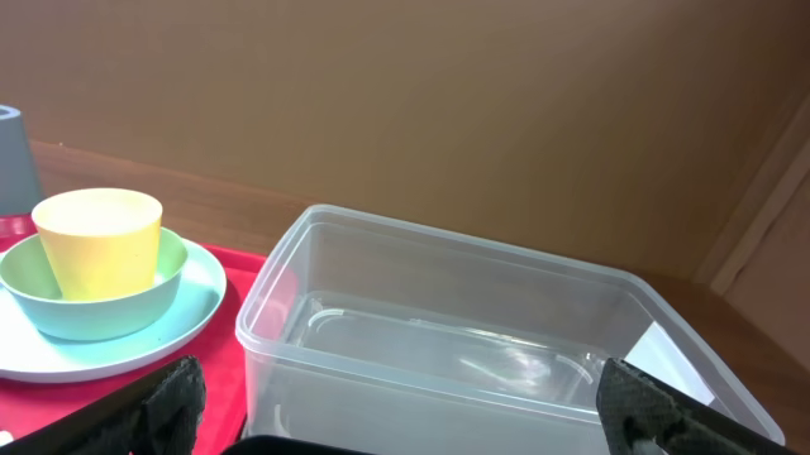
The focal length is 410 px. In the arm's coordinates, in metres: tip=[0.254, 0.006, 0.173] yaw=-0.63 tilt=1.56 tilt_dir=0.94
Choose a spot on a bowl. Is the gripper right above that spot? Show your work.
Bowl: at (91, 320)
Where the gripper would land: below the picture
Gap right in the picture ~ -0.183 m
Gap up in the picture ~ 0.150 m
Picture right, in the arm's axes = (cos(yaw), sin(yaw)) = (cos(-0.63), sin(-0.63)) = (0.808, -0.589)
Picture up, in the arm's axes = (-sin(yaw), cos(yaw)) = (0.589, 0.808)
Move = gap right * picture right + gap up * picture up = -0.183 * (0.808, -0.589) + 0.150 * (0.589, 0.808) = (-0.060, 0.229) m
New position = tip + move = (0.254, 0.006) + (-0.060, 0.229) = (0.194, 0.235) m
Distance to move = sqrt((-0.060)**2 + 0.229**2) = 0.237 m
Lined up (within 0.02 m)? 0.237 >= 0.02, so no
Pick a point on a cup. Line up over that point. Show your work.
Cup: at (96, 223)
Where the gripper would land: below the picture
Gap right in the picture ~ -0.196 m
Gap up in the picture ~ 0.184 m
Picture right, in the arm's axes = (cos(yaw), sin(yaw)) = (cos(-0.63), sin(-0.63)) = (0.808, -0.589)
Picture up, in the arm's axes = (-sin(yaw), cos(yaw)) = (0.589, 0.808)
Move = gap right * picture right + gap up * picture up = -0.196 * (0.808, -0.589) + 0.184 * (0.589, 0.808) = (-0.050, 0.264) m
New position = tip + move = (0.254, 0.006) + (-0.050, 0.264) = (0.204, 0.270) m
Distance to move = sqrt((-0.050)**2 + 0.264**2) = 0.269 m
Lined up before the move (within 0.02 m)? 0.269 >= 0.02, so no
